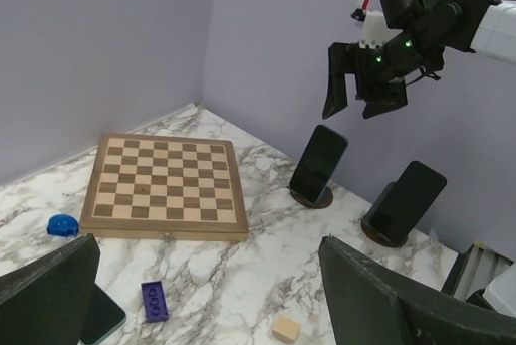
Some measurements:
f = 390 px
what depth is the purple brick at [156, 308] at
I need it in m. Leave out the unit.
0.574

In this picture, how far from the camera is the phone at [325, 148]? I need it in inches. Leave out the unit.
29.2

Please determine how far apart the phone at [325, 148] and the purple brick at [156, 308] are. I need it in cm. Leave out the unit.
42.2

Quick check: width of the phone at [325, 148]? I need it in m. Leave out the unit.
0.069

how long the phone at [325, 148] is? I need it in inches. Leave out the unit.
5.8

